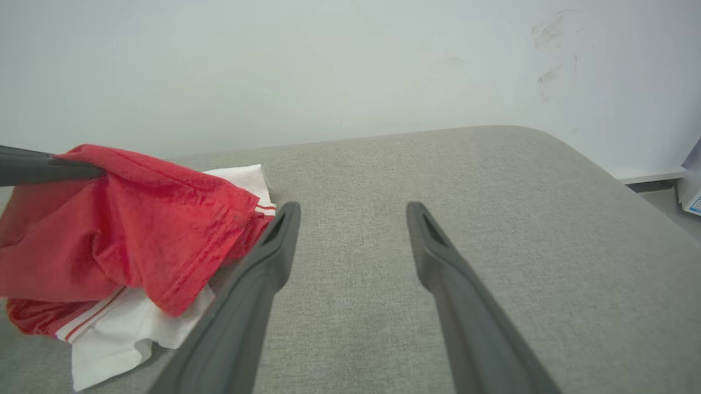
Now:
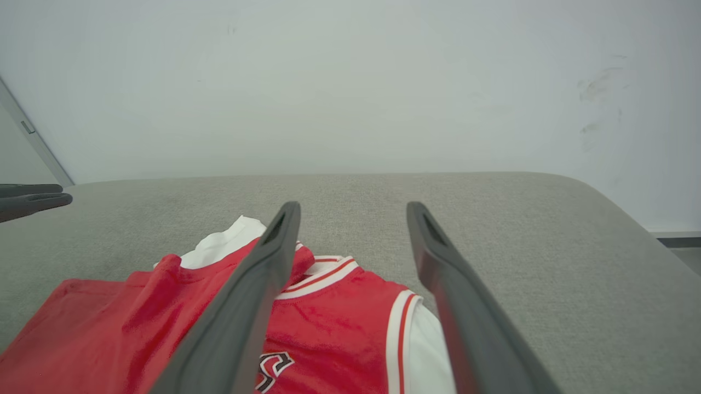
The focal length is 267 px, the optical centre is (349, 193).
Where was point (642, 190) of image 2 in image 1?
[599, 138]
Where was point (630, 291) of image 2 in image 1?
[596, 234]
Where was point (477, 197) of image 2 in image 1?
[433, 154]
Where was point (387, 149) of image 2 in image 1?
[341, 115]
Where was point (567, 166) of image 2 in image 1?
[525, 119]
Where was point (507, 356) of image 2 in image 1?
on the gripper
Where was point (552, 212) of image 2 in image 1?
[511, 161]
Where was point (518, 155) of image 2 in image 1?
[477, 112]
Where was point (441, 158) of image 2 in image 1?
[399, 121]
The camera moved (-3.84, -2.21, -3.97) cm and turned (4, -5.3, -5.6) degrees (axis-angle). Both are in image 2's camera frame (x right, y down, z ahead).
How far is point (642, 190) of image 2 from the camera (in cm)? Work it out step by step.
Same point in image 1: (599, 138)
Lens distortion: too large to triangulate
Depth ≈ 63.0 cm
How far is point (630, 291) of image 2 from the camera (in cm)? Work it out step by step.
Same point in image 1: (596, 234)
Lens distortion: too large to triangulate
Depth ≈ 25.1 cm
